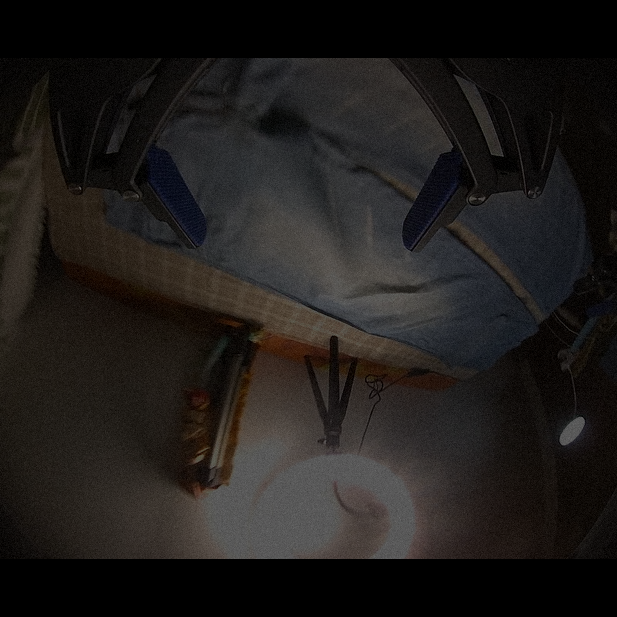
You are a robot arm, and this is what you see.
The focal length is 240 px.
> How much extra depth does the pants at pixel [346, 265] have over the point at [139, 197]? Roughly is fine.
10 in
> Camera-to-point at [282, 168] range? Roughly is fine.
9 in
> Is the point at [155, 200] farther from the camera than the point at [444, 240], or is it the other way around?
The point at [444, 240]
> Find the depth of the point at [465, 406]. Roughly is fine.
26 in
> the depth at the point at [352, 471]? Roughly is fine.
13 in
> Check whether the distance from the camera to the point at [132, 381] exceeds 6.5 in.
Yes
